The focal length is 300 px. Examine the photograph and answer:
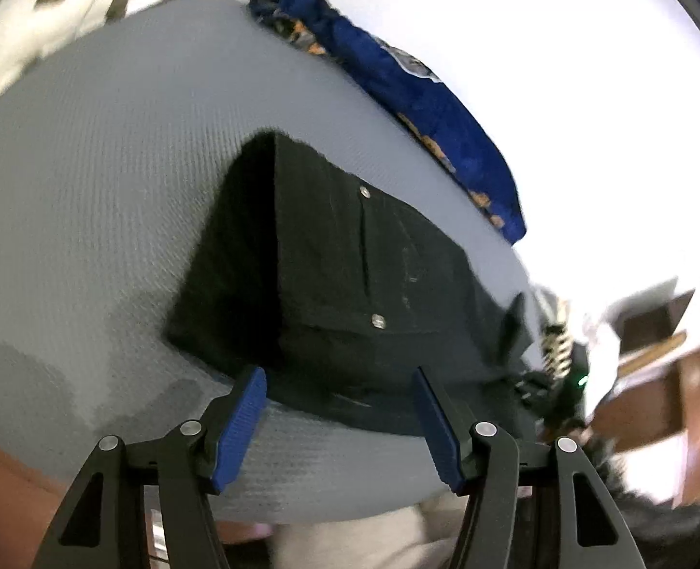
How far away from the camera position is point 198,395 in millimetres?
148

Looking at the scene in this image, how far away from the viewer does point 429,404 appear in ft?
0.302

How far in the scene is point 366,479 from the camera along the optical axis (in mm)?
206

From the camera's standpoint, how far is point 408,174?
42.5 cm

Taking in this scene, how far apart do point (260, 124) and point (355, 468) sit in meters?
0.312

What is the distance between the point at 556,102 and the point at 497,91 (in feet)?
0.512

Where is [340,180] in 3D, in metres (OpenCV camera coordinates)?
(-0.007, -0.089, 0.243)

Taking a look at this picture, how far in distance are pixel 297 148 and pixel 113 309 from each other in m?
0.181

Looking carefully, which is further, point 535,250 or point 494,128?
point 535,250

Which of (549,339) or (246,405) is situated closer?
(246,405)

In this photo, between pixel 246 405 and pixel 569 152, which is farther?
pixel 569 152

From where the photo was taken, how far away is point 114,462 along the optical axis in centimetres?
4.9

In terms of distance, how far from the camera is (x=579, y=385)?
1.011ft

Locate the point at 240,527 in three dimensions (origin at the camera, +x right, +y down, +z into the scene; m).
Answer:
(-0.070, 0.162, 0.139)

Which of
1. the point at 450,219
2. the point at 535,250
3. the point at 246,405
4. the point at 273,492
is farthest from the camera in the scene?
the point at 535,250

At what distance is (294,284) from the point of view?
18.2 cm

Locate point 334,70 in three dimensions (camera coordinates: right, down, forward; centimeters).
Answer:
(-2.1, -34.0, 38.5)

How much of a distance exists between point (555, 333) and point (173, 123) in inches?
48.64

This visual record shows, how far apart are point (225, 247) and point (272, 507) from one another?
6.95 inches

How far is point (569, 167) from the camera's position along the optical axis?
589 millimetres

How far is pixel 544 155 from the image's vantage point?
0.579 meters

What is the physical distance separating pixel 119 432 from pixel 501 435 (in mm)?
173

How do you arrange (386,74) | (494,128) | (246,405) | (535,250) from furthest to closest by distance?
(535,250)
(494,128)
(386,74)
(246,405)
